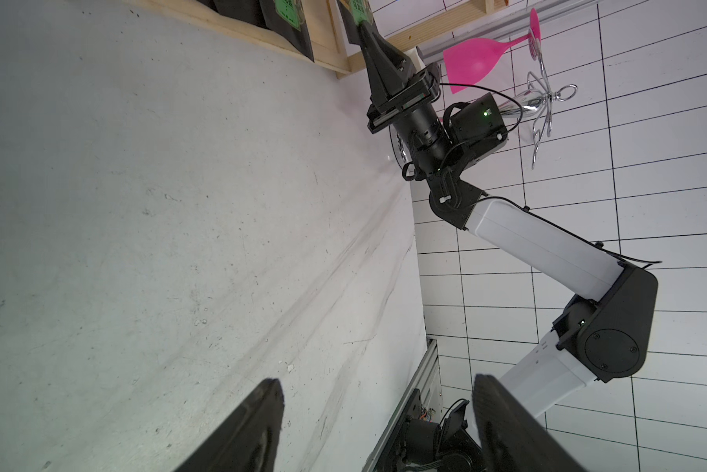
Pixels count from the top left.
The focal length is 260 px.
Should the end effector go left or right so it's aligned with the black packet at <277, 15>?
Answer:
Left, I think.
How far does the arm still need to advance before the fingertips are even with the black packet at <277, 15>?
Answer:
24.8cm or so.
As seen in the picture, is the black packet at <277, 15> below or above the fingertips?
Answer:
In the picture, the black packet at <277, 15> is above the fingertips.
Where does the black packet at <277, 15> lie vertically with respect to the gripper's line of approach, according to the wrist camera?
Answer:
It's 15.0cm up.
